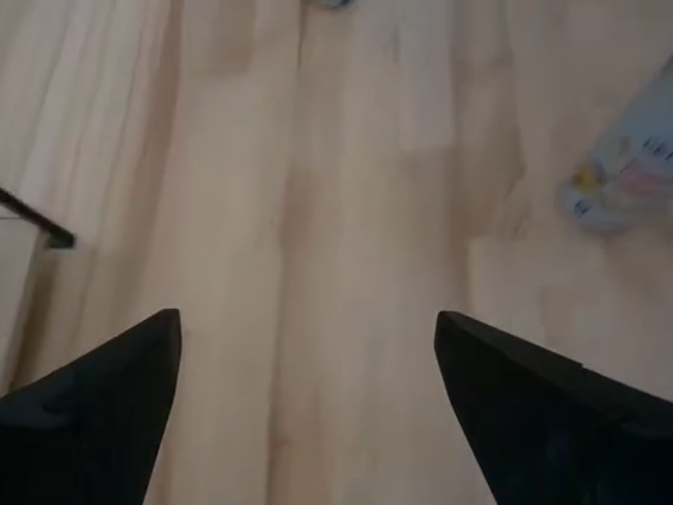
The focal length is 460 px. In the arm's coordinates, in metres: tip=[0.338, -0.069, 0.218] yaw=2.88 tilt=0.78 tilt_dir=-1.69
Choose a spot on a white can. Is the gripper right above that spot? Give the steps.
White can: at (656, 153)
Where the gripper would land: (341, 418)
Error right in the image: about 0.176 m
Error up in the image: about 0.120 m
Image right, in the arm's axes = (cos(yaw), sin(yaw)) = (cos(2.88), sin(2.88)) = (-0.966, 0.259)
Image up, in the arm's axes = (-sin(yaw), cos(yaw)) = (-0.259, -0.966)
Move = error right * image right + error up * image up = 0.176 * (-0.966, 0.259) + 0.120 * (-0.259, -0.966) = (-0.201, -0.070) m
New position = tip + move = (0.338, -0.069) + (-0.201, -0.070) = (0.137, -0.139) m
Distance to move = sqrt((-0.201)^2 + (-0.070)^2) = 0.213 m
Lined up (within 0.02 m)? 0.213 >= 0.02, so no
